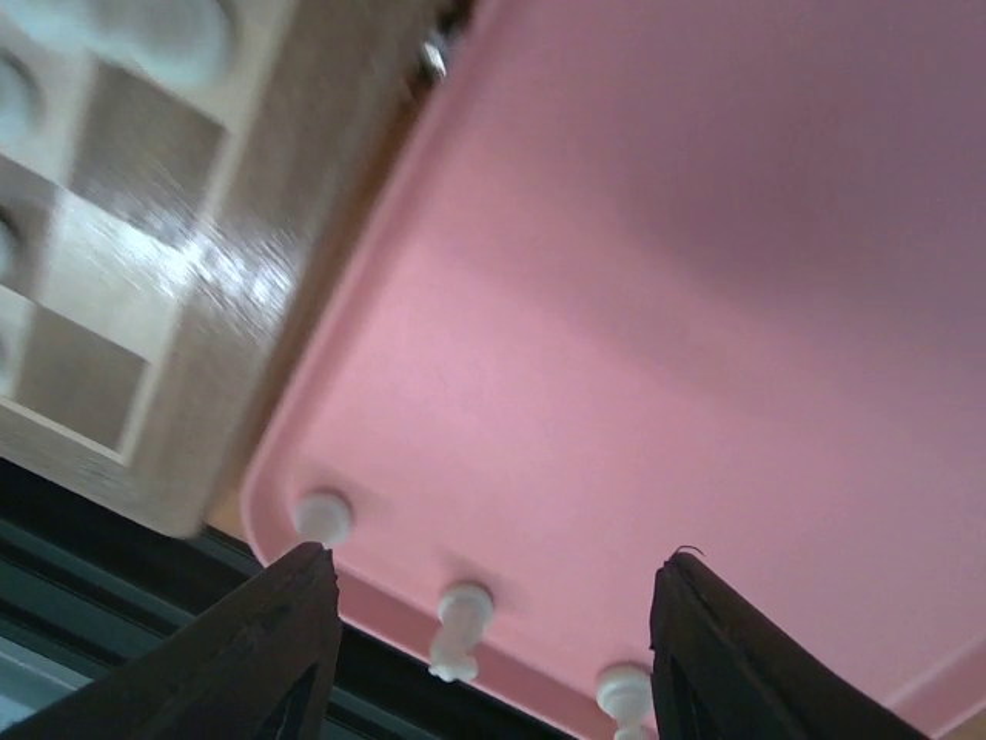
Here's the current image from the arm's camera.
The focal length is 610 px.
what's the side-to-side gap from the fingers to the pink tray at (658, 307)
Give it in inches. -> 1.6 right
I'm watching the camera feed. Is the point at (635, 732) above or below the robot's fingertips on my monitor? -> below
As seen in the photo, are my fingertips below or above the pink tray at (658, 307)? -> below
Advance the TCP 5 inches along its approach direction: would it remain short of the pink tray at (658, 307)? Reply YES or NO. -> NO
